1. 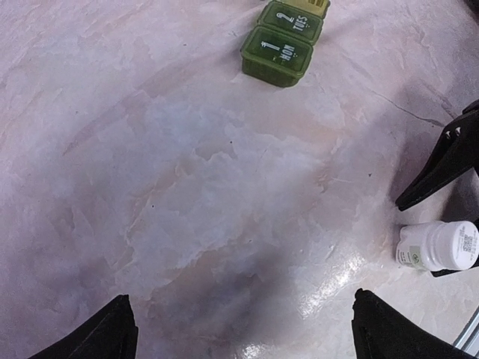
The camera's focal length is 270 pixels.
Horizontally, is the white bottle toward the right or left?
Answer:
Right
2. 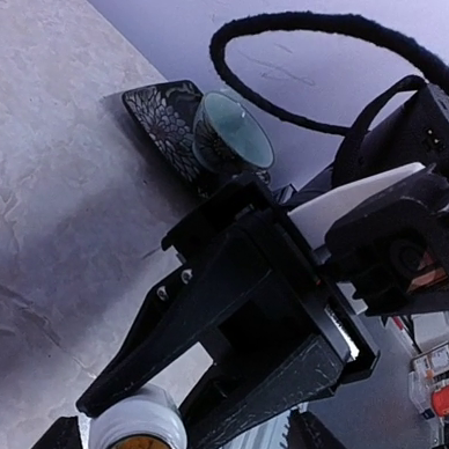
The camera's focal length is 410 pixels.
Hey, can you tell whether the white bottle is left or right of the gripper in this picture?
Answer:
Left
